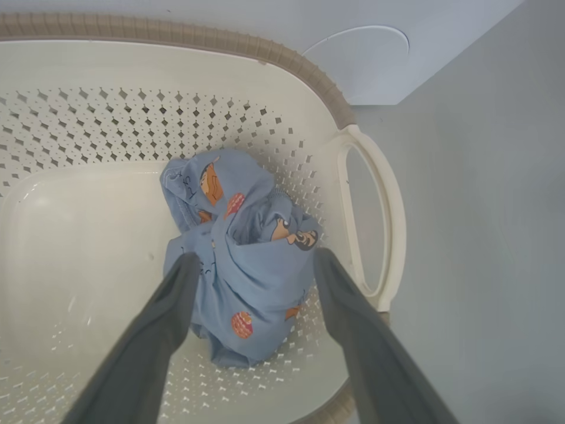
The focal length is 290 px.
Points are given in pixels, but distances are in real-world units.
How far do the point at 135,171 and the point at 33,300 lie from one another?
147 mm

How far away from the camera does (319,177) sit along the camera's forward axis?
204mm

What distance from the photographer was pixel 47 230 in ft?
0.826

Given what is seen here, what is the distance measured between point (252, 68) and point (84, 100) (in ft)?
0.383

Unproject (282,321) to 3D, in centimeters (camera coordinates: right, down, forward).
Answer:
(0.0, 6.6, 17.4)

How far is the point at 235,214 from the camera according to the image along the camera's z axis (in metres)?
0.171

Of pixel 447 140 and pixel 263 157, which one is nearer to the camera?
pixel 263 157

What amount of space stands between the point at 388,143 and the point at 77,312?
0.384 meters

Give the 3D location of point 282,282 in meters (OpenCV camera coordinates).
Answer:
(0.000, 0.040, 0.162)

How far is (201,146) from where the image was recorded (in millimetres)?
247

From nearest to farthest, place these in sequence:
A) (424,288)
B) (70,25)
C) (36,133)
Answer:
(70,25), (36,133), (424,288)

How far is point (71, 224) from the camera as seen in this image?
0.850 feet

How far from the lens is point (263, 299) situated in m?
0.162

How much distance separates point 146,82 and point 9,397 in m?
0.239

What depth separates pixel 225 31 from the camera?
0.172 metres

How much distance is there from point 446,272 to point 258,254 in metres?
0.285

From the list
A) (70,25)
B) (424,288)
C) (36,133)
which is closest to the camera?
(70,25)

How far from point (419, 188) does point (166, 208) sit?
0.301 metres

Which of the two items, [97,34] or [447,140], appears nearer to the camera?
[97,34]

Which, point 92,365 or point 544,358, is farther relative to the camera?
point 544,358

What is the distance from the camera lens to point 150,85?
18.3cm

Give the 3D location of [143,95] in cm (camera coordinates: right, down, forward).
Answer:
(-9.6, -8.1, 18.9)

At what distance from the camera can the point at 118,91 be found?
182 mm
